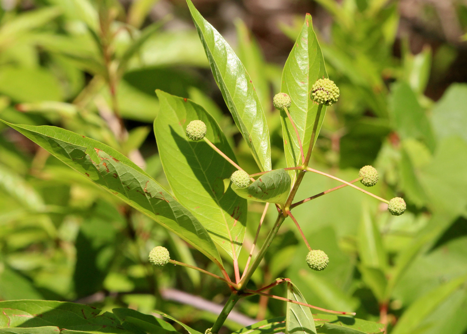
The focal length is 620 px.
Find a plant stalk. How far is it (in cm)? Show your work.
Position in the image: (347, 184)
Edge pixels: (307, 167), (388, 201)
Size in pixels = √((388 − 307)² + (201 − 167)²) = 88 px
Real size ≈ 4.1 cm
Distance = focal length × real size / size in pixels = 620 × 4.1 / 88 = 28.9 cm
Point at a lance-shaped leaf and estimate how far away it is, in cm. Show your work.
Position in the image: (300, 90)
Edge pixels: (293, 179), (308, 15)
Size in pixels = √((308 − 293)² + (179 − 15)²) = 165 px
Real size ≈ 8.3 cm
Distance = focal length × real size / size in pixels = 620 × 8.3 / 165 = 31.2 cm
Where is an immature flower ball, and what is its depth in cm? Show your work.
Position in the image: (324, 92)
Edge pixels: (311, 90), (338, 94)
Size in pixels = √((338 − 311)² + (94 − 90)²) = 27 px
Real size ≈ 1.2 cm
Distance = focal length × real size / size in pixels = 620 × 1.2 / 27 = 27.6 cm
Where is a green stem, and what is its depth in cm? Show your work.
Position in the image: (262, 251)
Edge pixels: (239, 289), (283, 215)
Size in pixels = √((283 − 239)² + (289 − 215)²) = 86 px
Real size ≈ 4.0 cm
Distance = focal length × real size / size in pixels = 620 × 4.0 / 86 = 28.8 cm
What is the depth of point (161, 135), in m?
0.318
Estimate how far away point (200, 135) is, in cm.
29.7
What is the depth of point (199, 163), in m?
0.321
